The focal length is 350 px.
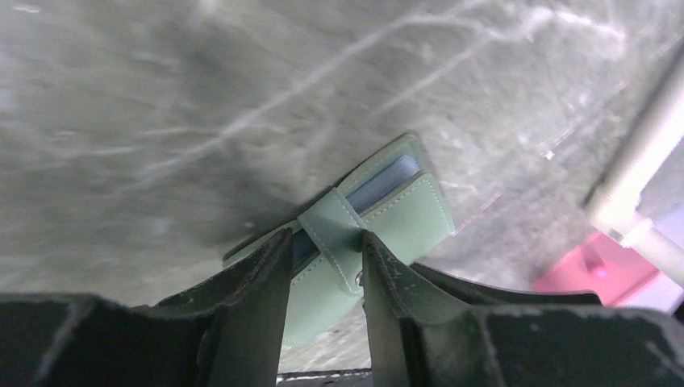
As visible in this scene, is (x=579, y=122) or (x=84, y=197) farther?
(x=579, y=122)

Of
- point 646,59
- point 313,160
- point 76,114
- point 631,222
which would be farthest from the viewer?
point 631,222

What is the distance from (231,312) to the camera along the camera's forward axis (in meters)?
0.066

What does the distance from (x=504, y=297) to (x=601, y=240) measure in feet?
1.191

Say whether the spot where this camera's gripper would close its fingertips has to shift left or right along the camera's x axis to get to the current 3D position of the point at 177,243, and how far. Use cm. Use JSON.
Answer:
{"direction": "left", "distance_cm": 5.8}

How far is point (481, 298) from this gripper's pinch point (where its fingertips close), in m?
0.096

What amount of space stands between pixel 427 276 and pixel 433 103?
102 millimetres

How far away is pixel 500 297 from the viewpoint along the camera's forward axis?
20.1cm

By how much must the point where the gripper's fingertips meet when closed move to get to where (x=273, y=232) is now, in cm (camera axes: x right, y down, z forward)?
(-2.4, -0.1, 0.7)

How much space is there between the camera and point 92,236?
11.7 cm

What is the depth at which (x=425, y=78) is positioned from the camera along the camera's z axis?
139 millimetres

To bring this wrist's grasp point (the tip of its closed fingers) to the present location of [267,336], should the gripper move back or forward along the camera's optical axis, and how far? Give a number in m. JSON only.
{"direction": "back", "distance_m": 0.053}

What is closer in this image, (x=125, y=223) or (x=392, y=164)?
(x=125, y=223)

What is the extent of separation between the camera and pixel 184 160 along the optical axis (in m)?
0.114

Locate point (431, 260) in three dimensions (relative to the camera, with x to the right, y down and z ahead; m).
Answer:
(0.068, 0.049, 0.262)

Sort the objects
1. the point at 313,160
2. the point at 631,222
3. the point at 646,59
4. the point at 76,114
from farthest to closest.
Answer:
the point at 631,222, the point at 646,59, the point at 313,160, the point at 76,114

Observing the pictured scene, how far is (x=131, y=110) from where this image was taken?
96 millimetres

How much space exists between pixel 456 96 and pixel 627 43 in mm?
121

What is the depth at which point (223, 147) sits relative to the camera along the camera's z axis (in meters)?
0.117

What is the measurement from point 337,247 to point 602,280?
45.3 centimetres

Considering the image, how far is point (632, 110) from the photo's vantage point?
0.831 feet

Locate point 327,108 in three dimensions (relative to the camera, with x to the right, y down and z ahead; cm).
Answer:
(-0.5, -3.2, 12.7)

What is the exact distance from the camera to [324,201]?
0.150 meters

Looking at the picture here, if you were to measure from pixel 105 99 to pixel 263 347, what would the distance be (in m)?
0.078

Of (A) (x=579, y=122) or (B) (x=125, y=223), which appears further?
(A) (x=579, y=122)

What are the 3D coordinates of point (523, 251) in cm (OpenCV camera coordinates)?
(19.0, 5.7, 35.9)
